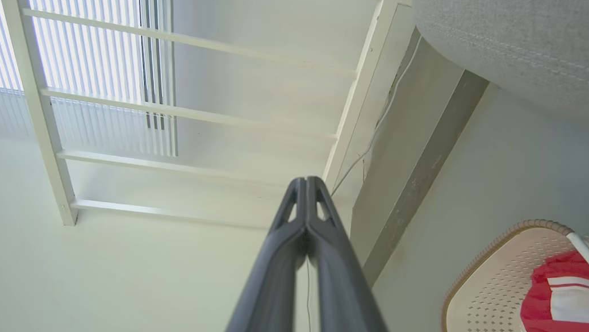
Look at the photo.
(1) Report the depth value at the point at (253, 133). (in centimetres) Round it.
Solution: about 105 cm
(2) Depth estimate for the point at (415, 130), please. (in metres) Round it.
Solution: about 0.74 m
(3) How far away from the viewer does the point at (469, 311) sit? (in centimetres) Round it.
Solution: about 45 cm
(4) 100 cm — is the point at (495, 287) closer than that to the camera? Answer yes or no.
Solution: yes
